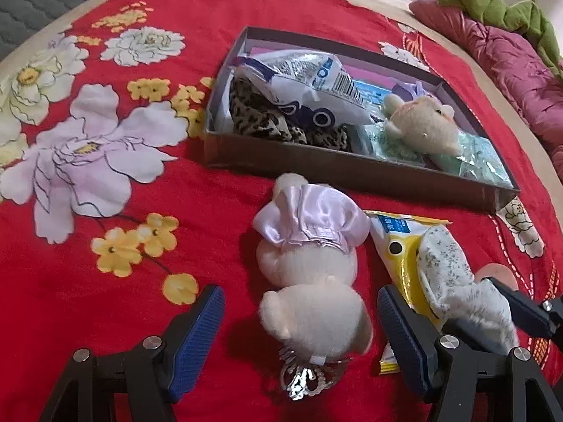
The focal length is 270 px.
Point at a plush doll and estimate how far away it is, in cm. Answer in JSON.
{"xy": [311, 228], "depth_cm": 13.1}
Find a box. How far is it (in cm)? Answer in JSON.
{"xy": [359, 172], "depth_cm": 17.8}
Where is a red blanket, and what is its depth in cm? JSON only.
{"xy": [121, 275], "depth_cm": 11.2}
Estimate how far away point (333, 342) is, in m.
0.107
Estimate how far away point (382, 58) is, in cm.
31.5
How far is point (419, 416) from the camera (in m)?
0.120
